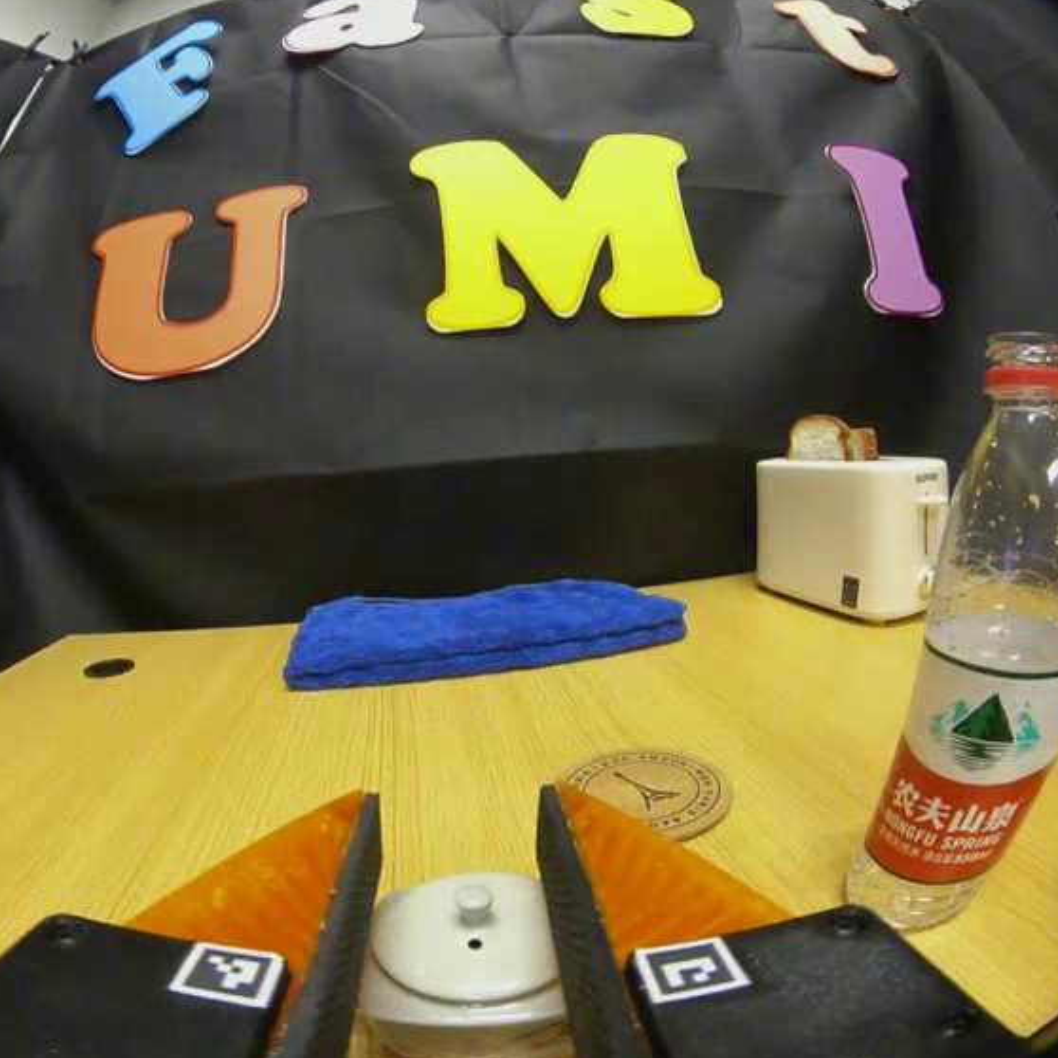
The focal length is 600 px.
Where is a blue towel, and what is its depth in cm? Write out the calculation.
Position in the image: (558, 620)
Opposite edges: (292, 647), (683, 614)
Apparent span = √((683 − 292)² + (647 − 614)²) = 392 px
Actual span ≈ 33.5 cm
Distance from the camera = focal length × actual span / apparent span = 600 × 33.5 / 392 = 51.3 cm
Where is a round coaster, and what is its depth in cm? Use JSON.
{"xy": [660, 787], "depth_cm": 27.7}
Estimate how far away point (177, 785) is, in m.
0.302
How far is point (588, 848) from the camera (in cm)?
10.9
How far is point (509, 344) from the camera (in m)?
0.626
